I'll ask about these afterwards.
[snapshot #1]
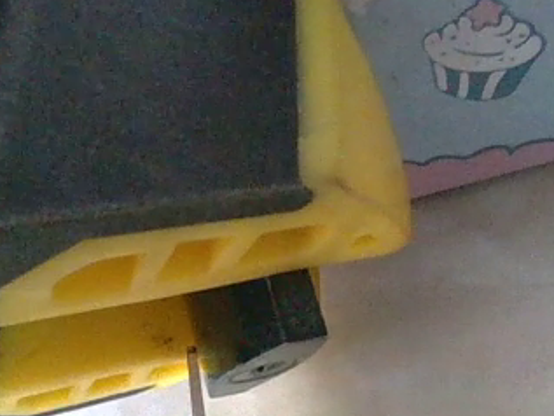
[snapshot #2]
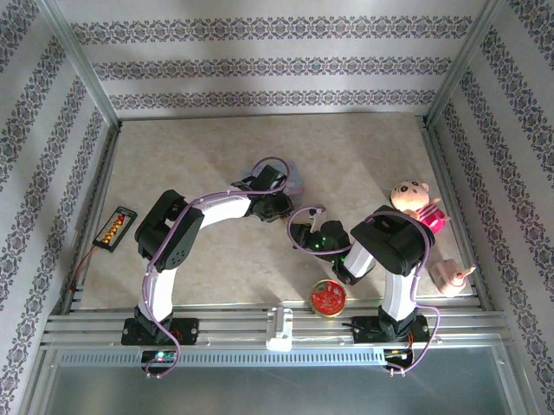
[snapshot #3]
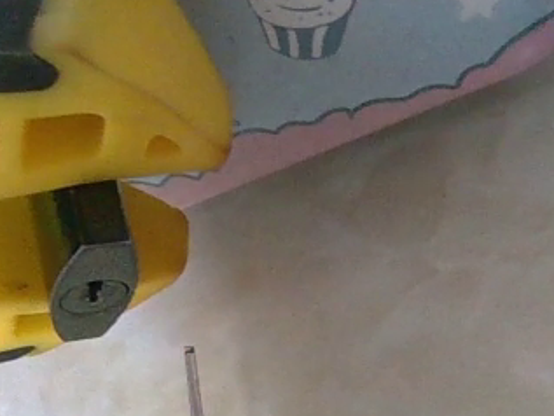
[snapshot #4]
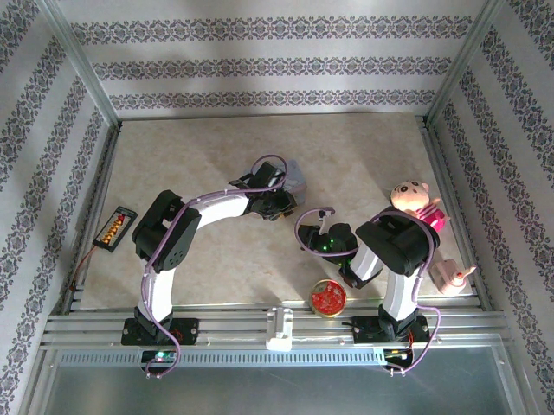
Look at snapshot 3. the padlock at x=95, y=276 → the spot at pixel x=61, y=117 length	2.8 cm
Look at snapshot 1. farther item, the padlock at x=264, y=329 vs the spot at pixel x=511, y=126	The spot at pixel x=511, y=126
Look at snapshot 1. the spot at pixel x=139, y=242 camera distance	6.8 cm
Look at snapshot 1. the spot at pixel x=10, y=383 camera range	9.2 cm
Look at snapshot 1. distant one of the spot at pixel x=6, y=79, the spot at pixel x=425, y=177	The spot at pixel x=425, y=177
